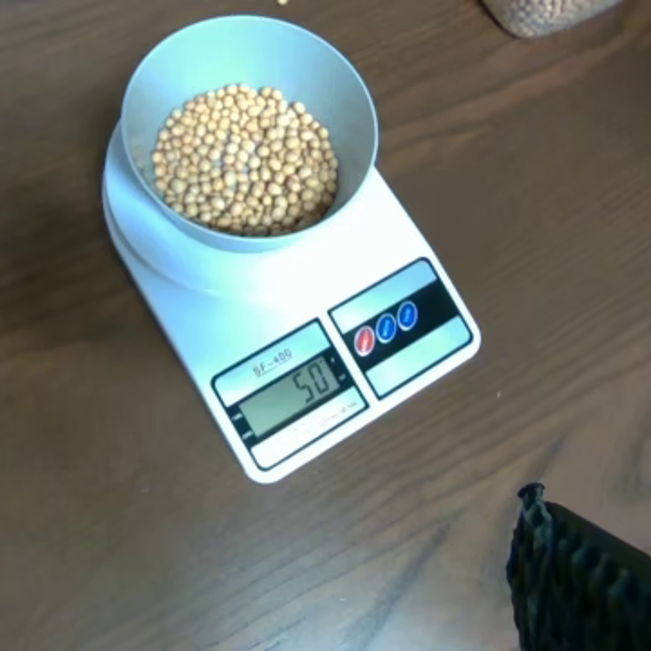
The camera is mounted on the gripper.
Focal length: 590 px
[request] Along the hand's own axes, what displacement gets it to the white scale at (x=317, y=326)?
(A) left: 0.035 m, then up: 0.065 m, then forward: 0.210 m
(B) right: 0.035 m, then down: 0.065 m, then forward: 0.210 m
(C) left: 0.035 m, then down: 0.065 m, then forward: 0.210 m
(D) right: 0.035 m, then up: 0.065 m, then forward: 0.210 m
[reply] (B) right: 0.035 m, then down: 0.065 m, then forward: 0.210 m
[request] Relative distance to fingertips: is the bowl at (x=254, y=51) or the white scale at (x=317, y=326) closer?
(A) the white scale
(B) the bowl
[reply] (A) the white scale
